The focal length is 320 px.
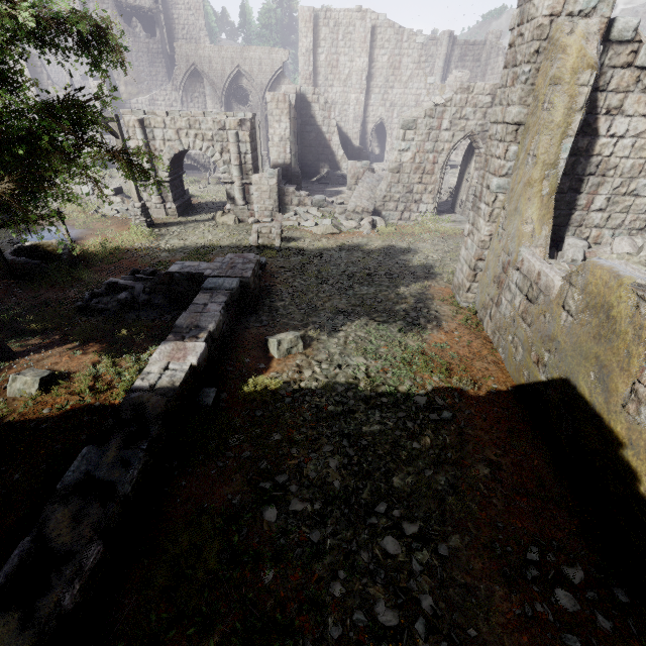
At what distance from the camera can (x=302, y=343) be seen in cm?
781

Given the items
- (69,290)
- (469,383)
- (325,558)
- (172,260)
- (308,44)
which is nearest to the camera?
(325,558)

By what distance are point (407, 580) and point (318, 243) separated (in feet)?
41.3

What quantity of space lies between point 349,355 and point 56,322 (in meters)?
7.58

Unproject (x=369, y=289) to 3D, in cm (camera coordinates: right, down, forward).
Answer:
(156, -112, 1074)

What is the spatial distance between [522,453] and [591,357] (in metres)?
1.89

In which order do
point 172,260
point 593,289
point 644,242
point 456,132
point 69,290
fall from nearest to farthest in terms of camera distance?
point 593,289, point 644,242, point 69,290, point 172,260, point 456,132

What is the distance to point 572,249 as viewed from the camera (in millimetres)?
7523

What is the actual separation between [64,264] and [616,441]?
1481cm

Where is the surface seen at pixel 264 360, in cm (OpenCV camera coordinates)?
(-135, 88, 750)

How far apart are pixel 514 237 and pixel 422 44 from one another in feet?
103

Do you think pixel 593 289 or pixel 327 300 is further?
pixel 327 300

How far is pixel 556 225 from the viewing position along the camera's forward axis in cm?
859

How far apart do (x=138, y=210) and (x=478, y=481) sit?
57.3 feet

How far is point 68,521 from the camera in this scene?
358cm

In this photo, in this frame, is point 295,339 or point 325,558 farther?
point 295,339

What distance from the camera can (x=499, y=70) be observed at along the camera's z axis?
3216 cm

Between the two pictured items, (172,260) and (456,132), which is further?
(456,132)

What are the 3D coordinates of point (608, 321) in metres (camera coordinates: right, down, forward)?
(4.00, -0.02, 4.53)

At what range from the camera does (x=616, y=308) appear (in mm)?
4402

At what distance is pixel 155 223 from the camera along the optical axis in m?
16.9

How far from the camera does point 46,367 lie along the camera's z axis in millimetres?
7070

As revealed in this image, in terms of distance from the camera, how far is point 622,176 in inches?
310
